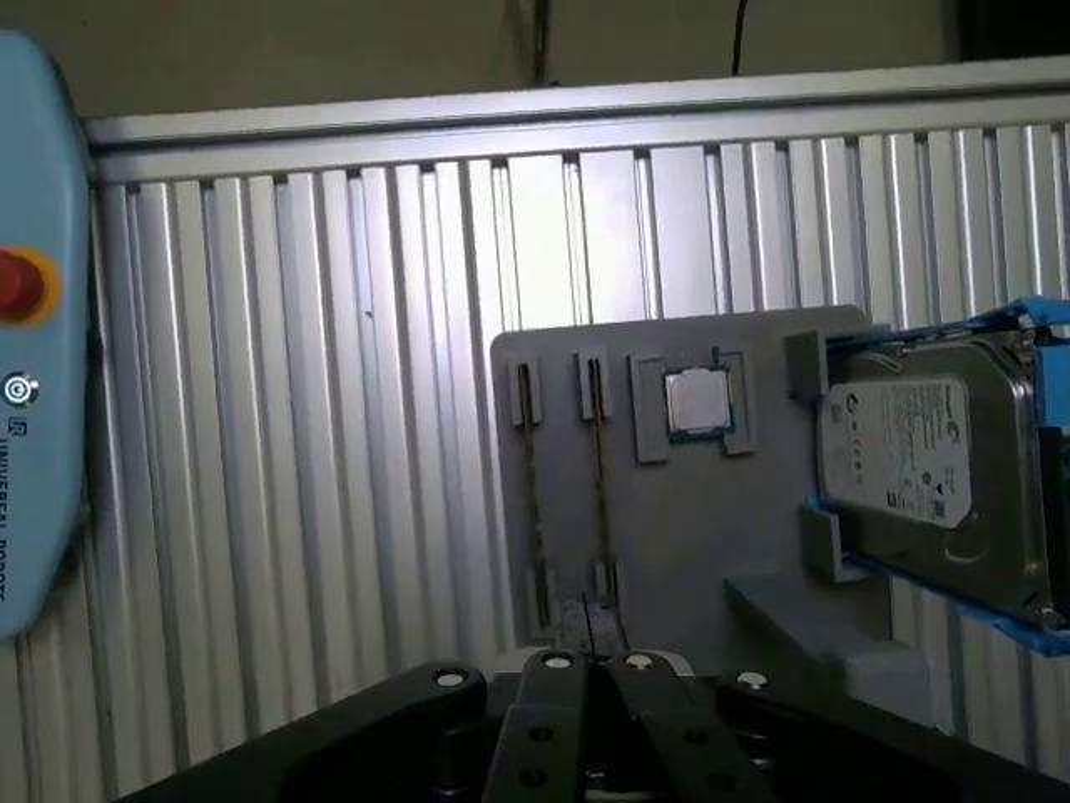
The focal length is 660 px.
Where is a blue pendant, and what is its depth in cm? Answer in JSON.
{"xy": [34, 335], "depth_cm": 31.5}
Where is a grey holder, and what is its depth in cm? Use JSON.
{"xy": [669, 534], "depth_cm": 35.8}
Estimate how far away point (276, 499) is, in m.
0.358
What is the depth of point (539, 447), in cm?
35.5
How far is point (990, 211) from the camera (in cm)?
37.0
